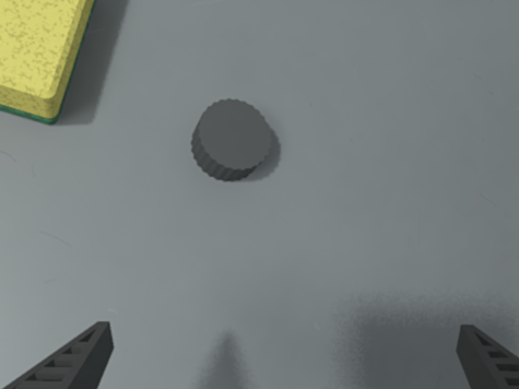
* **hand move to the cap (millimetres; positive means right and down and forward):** (-24, -17, 120)
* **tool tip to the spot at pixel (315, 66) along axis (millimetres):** 182
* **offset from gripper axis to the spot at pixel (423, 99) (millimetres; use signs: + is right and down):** (79, -20)
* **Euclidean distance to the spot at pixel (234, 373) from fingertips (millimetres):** 105
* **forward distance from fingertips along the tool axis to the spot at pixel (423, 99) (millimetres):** 197
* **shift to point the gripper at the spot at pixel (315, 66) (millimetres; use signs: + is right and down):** (15, -40)
